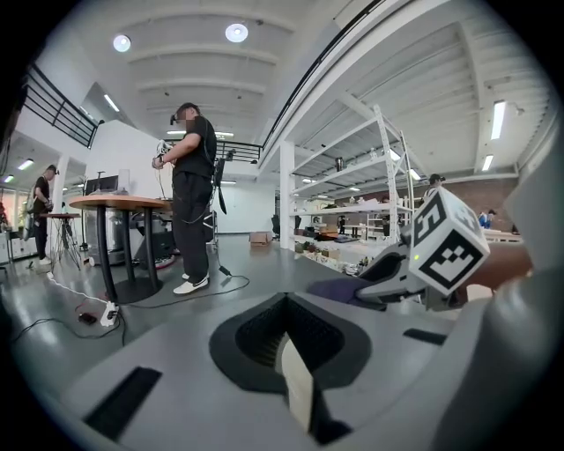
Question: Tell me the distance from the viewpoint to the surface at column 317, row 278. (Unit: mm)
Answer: That's 1320 mm.

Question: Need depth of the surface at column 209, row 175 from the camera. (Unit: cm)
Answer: I'd estimate 95.6 cm.

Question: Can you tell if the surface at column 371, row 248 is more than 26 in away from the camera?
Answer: yes

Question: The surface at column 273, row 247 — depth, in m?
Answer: I'd say 2.915 m.

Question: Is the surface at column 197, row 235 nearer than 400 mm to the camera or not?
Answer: no

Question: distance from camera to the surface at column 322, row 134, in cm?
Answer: About 265.8 cm from the camera.

